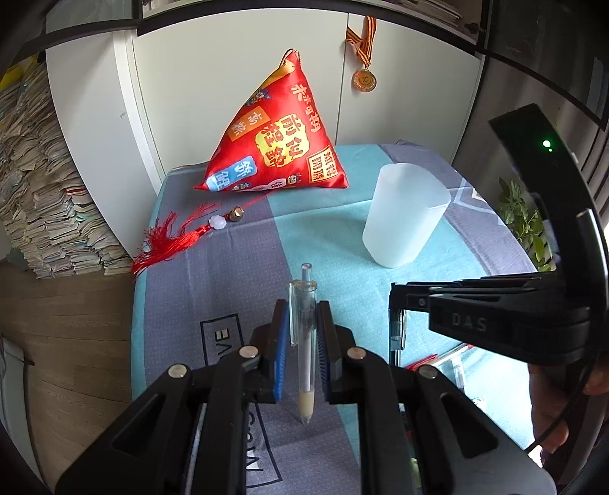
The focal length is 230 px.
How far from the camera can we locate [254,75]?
17.44 inches

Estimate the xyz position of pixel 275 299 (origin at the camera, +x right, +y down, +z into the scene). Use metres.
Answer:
(-0.030, 0.050, 0.226)

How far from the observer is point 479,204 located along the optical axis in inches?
13.66

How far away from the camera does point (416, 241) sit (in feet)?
0.730

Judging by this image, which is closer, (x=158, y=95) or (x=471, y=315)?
(x=471, y=315)

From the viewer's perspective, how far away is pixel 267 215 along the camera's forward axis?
0.298 meters

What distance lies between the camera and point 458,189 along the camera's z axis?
36.5cm

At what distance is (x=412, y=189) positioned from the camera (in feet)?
0.770

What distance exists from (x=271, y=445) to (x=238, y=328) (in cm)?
11.3

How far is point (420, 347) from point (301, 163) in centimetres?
24.8

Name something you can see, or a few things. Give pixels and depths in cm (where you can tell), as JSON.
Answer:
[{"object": "red tassel", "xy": [168, 240], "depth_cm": 25.8}, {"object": "red pyramid cushion", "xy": [282, 133], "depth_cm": 24.4}, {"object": "cup", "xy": [405, 213], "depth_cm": 19.3}, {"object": "clear pen", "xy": [305, 343]}]

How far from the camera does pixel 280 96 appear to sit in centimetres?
23.3

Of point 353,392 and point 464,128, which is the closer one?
point 353,392

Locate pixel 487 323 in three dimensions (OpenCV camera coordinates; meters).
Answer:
(0.064, 0.026, 0.061)

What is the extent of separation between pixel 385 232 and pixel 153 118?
612mm

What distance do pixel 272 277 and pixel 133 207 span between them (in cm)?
60.1

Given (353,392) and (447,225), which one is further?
(447,225)

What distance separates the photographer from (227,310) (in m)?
0.213
